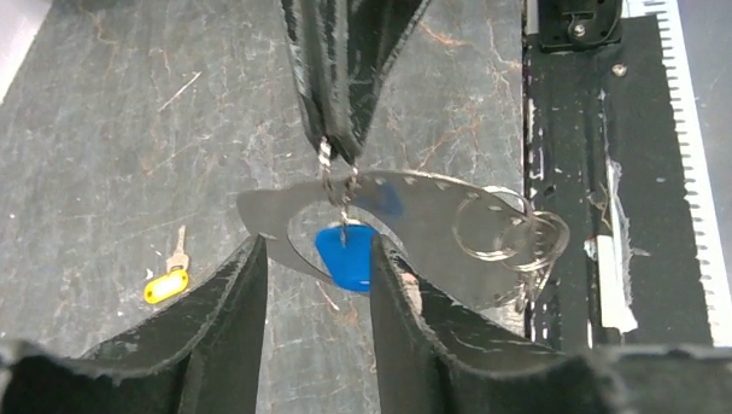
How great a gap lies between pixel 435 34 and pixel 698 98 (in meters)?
0.242

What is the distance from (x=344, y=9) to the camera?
12.8cm

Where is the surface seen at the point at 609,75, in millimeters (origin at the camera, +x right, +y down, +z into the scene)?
(214, -117, 471)

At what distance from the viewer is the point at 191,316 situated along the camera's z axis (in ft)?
0.292

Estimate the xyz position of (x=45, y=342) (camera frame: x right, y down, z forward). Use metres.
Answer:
(-0.322, 0.136, 0.502)

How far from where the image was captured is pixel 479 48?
1.717ft

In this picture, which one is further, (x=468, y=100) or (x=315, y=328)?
(x=468, y=100)

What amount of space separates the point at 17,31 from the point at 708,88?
88.7 cm

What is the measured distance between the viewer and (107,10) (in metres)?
0.724

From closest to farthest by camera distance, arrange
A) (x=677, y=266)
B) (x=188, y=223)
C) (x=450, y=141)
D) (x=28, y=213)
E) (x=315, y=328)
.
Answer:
(x=677, y=266) < (x=315, y=328) < (x=450, y=141) < (x=188, y=223) < (x=28, y=213)

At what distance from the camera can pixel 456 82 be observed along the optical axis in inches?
20.19

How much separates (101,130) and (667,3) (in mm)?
623

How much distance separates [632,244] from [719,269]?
0.055 m

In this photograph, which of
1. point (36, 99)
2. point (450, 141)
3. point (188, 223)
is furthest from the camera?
point (36, 99)

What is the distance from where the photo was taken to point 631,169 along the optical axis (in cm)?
43.1

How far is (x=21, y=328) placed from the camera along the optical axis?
51.8 centimetres

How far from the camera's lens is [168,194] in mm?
544

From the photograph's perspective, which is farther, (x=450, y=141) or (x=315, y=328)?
(x=450, y=141)

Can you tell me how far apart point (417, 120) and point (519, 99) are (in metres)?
0.094

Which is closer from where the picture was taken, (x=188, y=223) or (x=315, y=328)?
(x=315, y=328)

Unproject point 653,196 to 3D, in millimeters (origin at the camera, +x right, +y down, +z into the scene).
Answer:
(219, -9, 418)

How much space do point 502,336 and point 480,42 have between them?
488 mm

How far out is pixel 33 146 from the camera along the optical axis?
636mm
